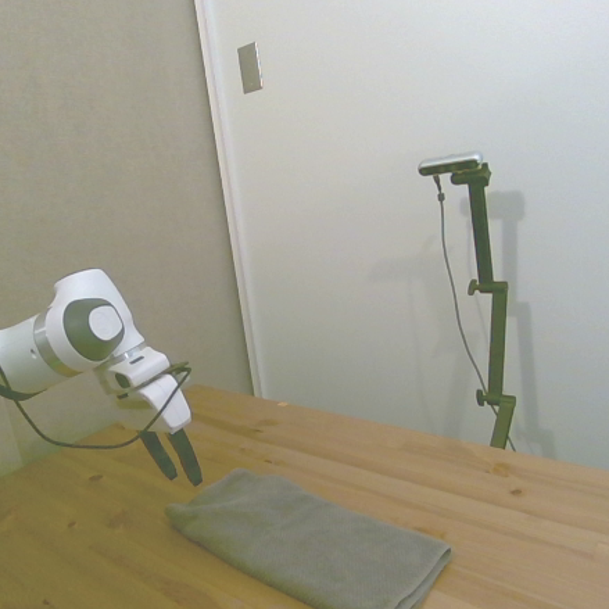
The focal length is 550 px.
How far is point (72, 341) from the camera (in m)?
0.67
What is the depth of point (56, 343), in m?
0.68
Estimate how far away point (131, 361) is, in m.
0.78
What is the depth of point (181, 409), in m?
0.75
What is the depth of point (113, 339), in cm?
71.5
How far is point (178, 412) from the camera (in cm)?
75.0
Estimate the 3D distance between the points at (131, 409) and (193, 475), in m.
0.14
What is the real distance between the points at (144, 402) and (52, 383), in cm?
13.0
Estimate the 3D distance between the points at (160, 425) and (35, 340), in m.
0.20
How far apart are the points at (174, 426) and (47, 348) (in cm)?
19.3
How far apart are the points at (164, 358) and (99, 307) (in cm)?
11.4
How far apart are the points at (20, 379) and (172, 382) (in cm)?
19.4
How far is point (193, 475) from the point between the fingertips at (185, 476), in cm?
5.1
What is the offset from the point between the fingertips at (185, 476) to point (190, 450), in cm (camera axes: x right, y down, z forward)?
1.6, -5.2, -4.9
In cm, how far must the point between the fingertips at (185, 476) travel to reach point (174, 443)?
9.2
